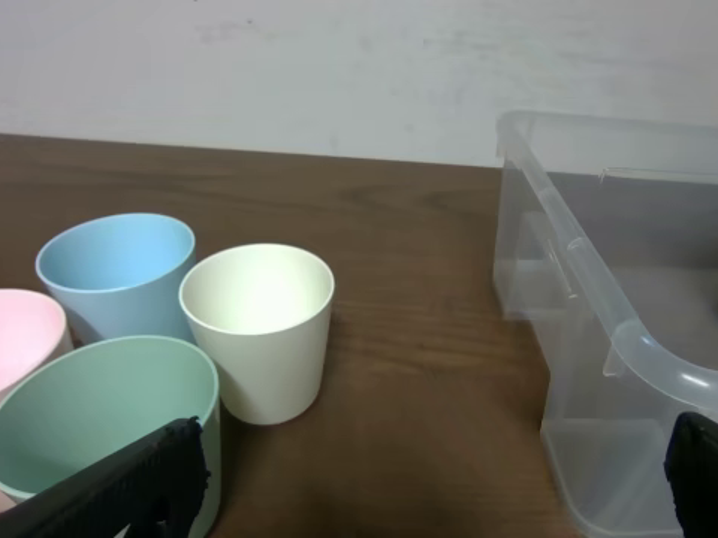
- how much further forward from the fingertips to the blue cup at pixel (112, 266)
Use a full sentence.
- The forward offset of the blue cup at pixel (112, 266) from the gripper's fingertips along the gripper's pointing direction is 19.4 centimetres.
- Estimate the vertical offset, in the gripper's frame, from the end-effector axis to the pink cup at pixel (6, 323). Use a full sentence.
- For the arm to point straight at the pink cup at pixel (6, 323), its up/down shift in the tool frame is 5.5 centimetres down.
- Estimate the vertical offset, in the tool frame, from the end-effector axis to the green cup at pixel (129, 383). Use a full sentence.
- For the arm to point straight at the green cup at pixel (129, 383), its up/down shift in the end effector's frame is 7.2 centimetres down.
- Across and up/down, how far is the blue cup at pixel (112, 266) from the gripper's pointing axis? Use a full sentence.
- Aligning the claw with the blue cup at pixel (112, 266) in the tool frame takes 19.2 centimetres left and 5.6 centimetres down.
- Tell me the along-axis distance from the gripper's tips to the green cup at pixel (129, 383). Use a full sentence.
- The along-axis distance from the fingertips to the green cup at pixel (129, 383) works out to 10.4 centimetres.
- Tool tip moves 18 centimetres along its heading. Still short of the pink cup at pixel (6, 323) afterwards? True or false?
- False.
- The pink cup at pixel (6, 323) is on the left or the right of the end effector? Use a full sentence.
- In the photo, the pink cup at pixel (6, 323) is found to the left of the gripper.
